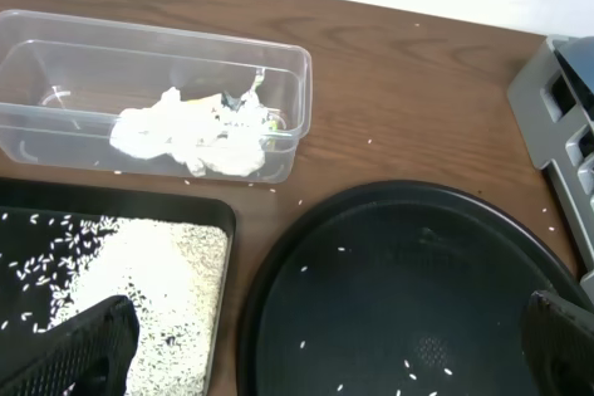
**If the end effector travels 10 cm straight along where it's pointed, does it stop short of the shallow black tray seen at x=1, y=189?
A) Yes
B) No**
A

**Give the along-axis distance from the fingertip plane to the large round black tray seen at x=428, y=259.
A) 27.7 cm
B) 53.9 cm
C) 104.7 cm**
A

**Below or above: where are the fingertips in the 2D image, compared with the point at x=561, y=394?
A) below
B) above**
B

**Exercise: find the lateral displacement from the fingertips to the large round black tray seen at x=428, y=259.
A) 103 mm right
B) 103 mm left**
A

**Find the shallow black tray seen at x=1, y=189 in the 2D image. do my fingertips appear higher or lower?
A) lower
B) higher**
A

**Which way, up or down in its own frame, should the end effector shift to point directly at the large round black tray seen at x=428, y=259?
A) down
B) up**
A

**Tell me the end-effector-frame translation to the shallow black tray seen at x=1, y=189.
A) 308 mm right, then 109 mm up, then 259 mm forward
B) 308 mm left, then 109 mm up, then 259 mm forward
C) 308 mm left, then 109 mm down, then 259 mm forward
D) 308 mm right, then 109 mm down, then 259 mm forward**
C

